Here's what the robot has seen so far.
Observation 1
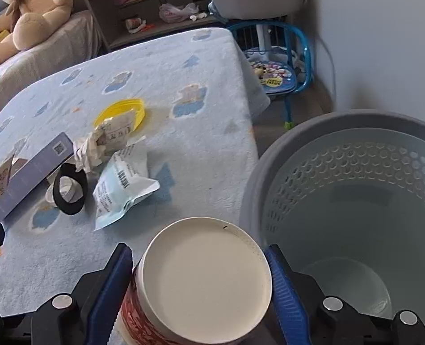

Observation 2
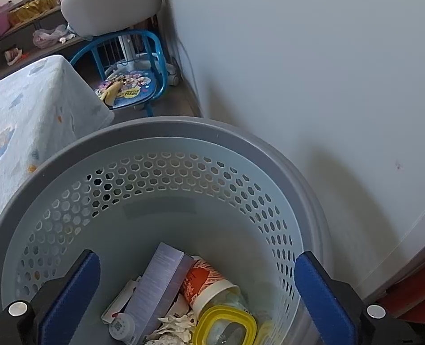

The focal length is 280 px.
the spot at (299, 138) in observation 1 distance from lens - 10 in
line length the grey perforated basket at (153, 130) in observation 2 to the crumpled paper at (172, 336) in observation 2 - 10 in
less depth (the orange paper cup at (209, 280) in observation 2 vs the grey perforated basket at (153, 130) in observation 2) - the grey perforated basket
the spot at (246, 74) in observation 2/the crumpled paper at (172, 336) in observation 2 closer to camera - the crumpled paper at (172, 336) in observation 2
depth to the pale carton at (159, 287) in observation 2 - 13 in
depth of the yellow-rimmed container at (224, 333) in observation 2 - 11 in
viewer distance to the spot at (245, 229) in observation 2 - 11 in
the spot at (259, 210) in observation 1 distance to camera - 8 in
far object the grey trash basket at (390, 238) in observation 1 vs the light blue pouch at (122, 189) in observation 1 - the grey trash basket
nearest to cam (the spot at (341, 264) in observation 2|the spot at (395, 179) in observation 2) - the spot at (395, 179) in observation 2
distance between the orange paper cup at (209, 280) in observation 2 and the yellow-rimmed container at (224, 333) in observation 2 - 3 in
